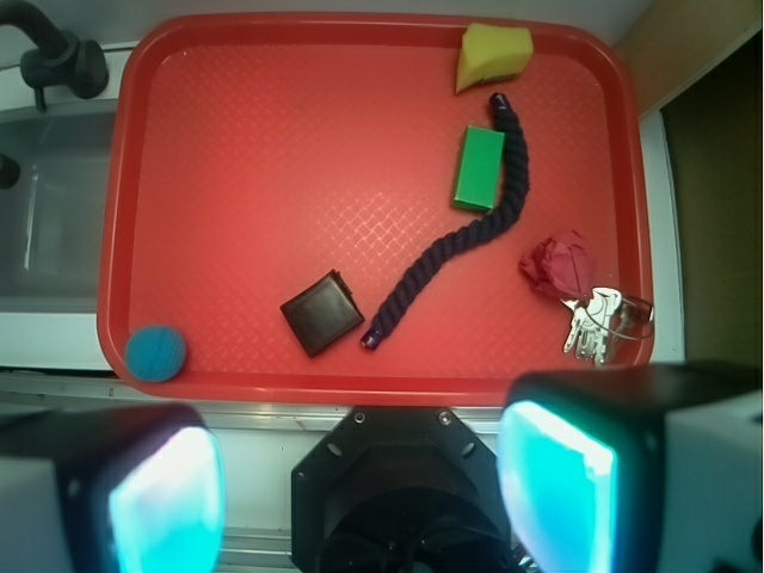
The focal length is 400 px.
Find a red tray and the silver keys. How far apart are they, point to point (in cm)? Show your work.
Red tray: pixel (145, 179), depth ~ 31.5 cm
Silver keys: pixel (593, 324), depth ~ 29.2 cm
Offset in the image plane ~ 37.3 cm
Depth offset = 31.5 - 29.2 = 2.3 cm
Distance = sqrt(offset in the image plane**2 + depth offset**2) = sqrt(37.3**2 + 2.3**2) = 37.4 cm
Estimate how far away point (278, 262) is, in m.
0.308
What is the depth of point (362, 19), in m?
0.306
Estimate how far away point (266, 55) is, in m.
0.322
